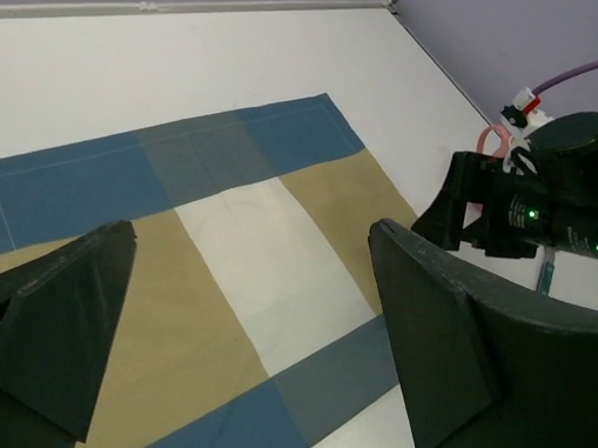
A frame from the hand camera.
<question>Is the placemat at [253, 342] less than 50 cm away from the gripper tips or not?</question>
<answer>Yes.</answer>
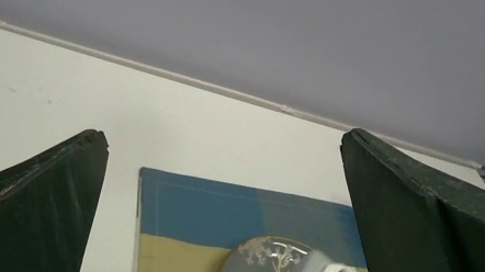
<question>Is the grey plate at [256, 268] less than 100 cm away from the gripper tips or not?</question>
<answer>Yes.</answer>
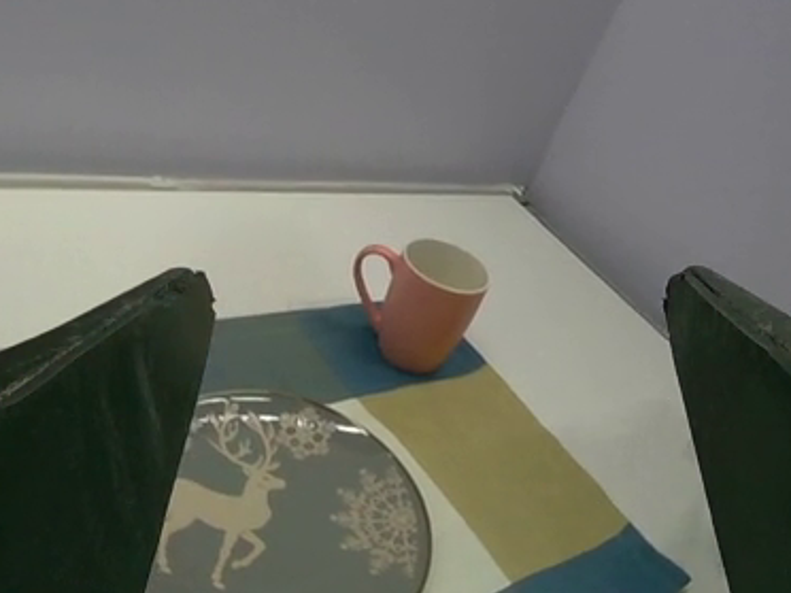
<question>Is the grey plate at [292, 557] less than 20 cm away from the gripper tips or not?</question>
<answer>No.</answer>
